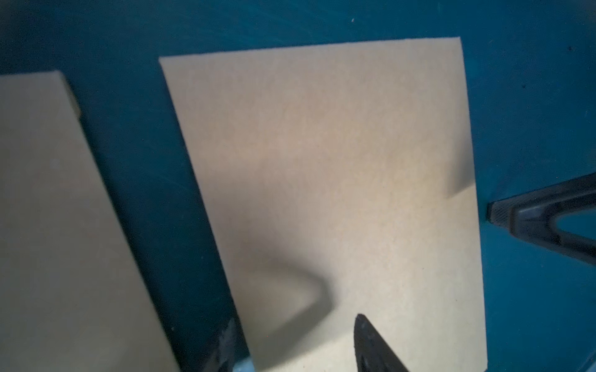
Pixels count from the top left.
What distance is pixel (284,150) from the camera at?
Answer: 0.097 m
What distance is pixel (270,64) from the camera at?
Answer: 0.092 m
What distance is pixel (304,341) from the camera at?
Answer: 0.109 m
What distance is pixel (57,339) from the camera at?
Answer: 0.074 m
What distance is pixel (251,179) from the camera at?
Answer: 0.093 m
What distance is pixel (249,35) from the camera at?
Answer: 0.089 m
